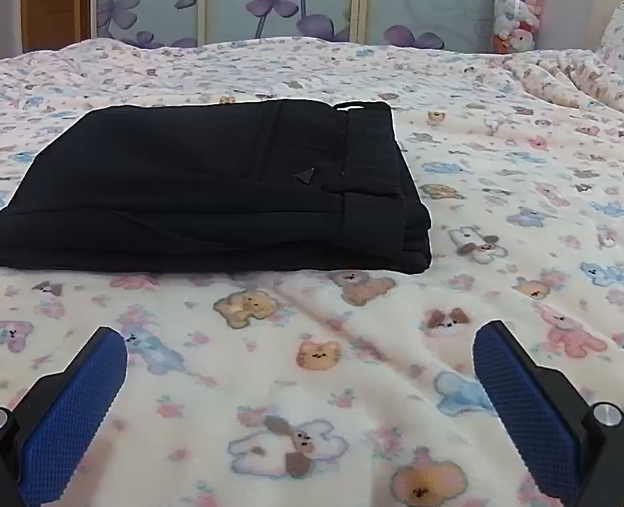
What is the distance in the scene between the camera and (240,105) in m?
0.369

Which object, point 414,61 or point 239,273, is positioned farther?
point 414,61

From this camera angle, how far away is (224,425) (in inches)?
5.98

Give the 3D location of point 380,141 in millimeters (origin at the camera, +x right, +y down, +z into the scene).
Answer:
(57, -91, 332)

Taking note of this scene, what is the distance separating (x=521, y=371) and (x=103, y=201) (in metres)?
0.258

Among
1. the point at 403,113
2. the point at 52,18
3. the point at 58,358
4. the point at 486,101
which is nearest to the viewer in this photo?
the point at 58,358

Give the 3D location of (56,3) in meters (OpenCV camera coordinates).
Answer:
(-1.932, -1.818, 2.294)

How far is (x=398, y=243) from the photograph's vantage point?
25.5 centimetres

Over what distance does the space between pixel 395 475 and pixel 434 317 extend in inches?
3.74

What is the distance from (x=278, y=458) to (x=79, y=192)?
0.233 meters

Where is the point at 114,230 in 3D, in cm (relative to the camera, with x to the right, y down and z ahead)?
(-12.1, -1.2, 23.7)

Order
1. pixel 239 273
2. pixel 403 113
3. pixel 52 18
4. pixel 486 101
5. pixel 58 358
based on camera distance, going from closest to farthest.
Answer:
pixel 58 358 < pixel 239 273 < pixel 403 113 < pixel 486 101 < pixel 52 18

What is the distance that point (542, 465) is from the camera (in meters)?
0.070

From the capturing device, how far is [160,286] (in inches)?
9.42

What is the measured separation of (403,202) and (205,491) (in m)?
0.208

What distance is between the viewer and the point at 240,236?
24.2cm

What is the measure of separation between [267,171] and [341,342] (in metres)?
0.151

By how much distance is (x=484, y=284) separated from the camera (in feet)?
0.767

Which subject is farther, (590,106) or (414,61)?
(414,61)

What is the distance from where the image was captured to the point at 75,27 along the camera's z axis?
193.6 centimetres

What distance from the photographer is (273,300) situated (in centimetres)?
23.6

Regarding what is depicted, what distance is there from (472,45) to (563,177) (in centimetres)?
197.0

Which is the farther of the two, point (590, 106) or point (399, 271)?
point (590, 106)
